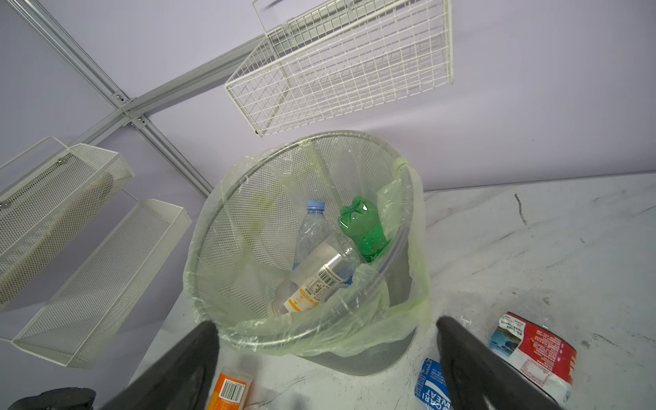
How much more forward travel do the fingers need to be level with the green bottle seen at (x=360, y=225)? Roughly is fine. About 24cm, forward only.
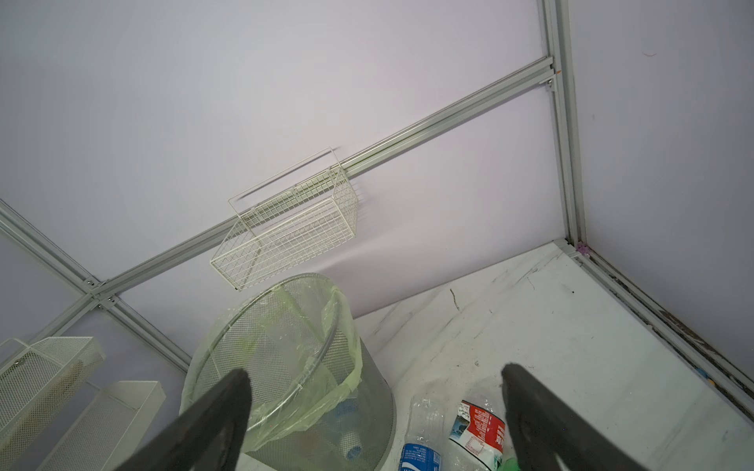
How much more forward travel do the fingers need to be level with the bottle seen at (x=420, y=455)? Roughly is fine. About 15cm, forward only.
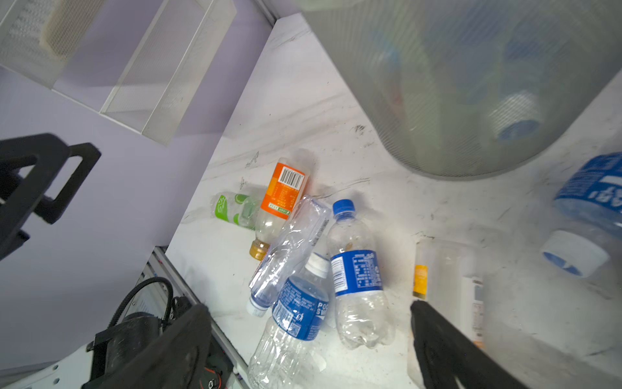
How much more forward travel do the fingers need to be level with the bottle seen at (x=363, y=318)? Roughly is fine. About 8cm, forward only.
